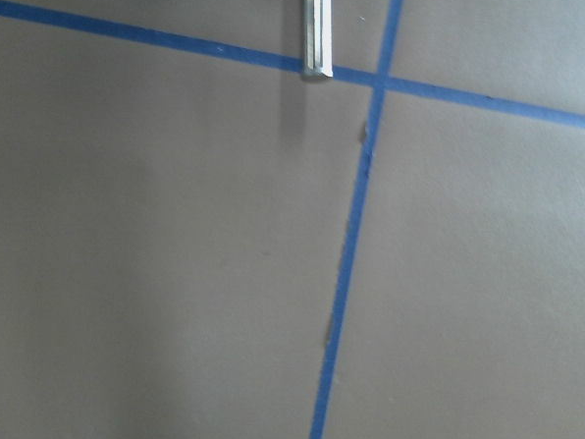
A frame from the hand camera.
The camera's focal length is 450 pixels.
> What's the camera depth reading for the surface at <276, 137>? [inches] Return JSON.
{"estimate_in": 12.8}
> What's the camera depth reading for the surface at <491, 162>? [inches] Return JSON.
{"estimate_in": 13.9}
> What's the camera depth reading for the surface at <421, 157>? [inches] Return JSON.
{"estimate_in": 13.6}
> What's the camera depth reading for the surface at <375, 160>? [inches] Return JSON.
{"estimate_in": 13.4}
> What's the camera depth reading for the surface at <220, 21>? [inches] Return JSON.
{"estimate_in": 12.2}
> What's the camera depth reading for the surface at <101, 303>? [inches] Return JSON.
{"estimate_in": 12.6}
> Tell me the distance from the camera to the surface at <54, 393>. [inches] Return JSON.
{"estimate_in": 12.7}
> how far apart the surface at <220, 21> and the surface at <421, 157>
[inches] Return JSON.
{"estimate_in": 6.9}
